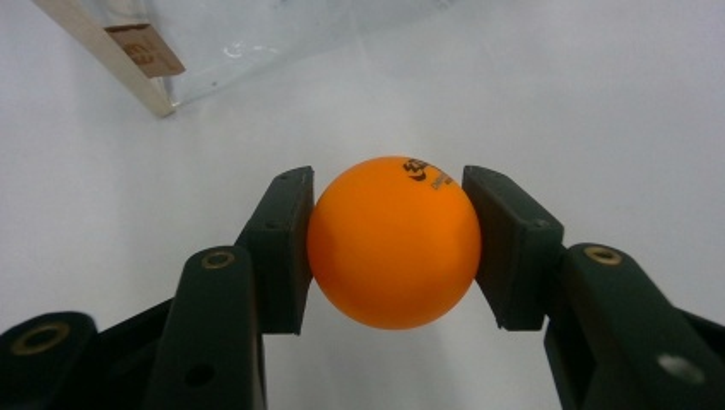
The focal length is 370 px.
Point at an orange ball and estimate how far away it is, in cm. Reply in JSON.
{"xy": [394, 240], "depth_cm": 8.1}
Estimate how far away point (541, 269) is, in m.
0.077
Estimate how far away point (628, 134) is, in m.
0.178
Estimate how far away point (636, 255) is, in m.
0.167
